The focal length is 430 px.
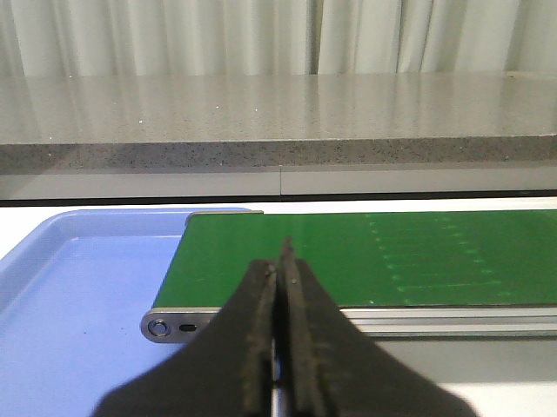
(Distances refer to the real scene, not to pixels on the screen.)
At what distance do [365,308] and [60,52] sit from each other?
1.003m

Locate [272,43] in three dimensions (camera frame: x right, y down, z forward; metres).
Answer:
(-0.015, -0.348, 1.022)

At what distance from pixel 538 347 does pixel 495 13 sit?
92.1 cm

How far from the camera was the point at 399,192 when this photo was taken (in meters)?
0.631

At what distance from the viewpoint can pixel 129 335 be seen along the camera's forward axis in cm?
36.6

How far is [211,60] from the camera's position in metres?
1.031

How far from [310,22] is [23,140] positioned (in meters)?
0.675

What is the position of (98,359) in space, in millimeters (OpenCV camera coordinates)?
(-144, 136, 344)

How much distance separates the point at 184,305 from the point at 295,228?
0.464ft

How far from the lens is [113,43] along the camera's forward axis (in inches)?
39.73

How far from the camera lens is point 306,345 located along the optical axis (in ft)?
0.245

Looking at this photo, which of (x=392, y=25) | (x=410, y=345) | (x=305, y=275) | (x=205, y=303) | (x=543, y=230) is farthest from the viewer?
(x=392, y=25)

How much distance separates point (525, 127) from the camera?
616 mm

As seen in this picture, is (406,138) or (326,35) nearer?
(406,138)

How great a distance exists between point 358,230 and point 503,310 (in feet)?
0.456

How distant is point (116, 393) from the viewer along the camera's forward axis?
0.197ft

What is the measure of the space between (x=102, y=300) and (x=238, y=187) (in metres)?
0.261

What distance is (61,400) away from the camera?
0.310m

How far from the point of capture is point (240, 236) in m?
0.397

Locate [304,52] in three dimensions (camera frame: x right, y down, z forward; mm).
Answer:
(60, -332, 1038)

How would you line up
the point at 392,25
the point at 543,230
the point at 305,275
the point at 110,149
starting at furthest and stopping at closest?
the point at 392,25, the point at 110,149, the point at 543,230, the point at 305,275

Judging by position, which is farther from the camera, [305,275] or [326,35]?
[326,35]

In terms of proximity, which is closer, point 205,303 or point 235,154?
point 205,303
